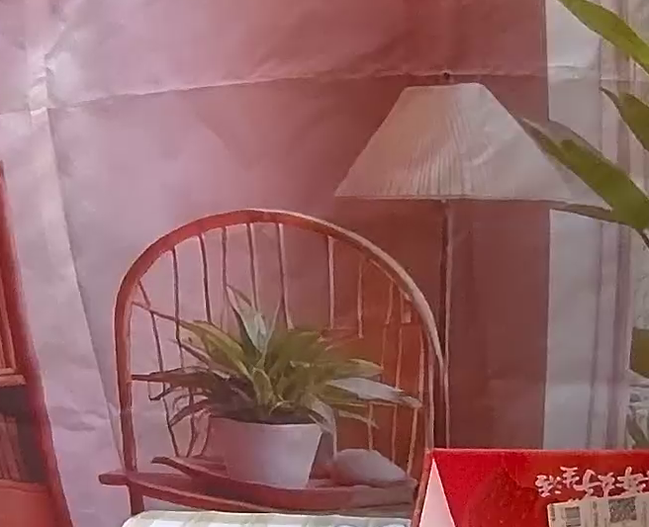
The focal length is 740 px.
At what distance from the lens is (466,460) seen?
592 mm

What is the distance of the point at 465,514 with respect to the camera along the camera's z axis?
60.0cm

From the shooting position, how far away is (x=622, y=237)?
2.295 ft

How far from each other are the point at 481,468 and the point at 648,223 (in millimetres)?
302

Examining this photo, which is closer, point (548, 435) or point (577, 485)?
point (577, 485)

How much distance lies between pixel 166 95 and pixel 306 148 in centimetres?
16.3

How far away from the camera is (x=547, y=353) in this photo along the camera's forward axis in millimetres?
748

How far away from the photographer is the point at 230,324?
2.708 feet

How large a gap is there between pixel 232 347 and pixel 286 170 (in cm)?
21.0

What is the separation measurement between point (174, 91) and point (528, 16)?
0.367m

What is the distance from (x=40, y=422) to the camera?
0.905 metres

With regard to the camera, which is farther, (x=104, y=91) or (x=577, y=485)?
(x=104, y=91)

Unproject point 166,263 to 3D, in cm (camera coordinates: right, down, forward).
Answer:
(-17.6, -0.2, 82.4)

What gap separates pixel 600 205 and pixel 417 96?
0.682 ft

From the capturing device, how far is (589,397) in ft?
2.451

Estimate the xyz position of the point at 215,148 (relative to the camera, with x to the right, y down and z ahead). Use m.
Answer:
(-0.115, -0.122, 0.775)

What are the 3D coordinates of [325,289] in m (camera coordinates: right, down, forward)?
(0.001, 0.027, 0.790)

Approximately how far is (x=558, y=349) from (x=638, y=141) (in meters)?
0.230

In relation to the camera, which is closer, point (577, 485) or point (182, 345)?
point (577, 485)

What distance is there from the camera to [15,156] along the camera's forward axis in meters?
0.823

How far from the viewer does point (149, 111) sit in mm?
778
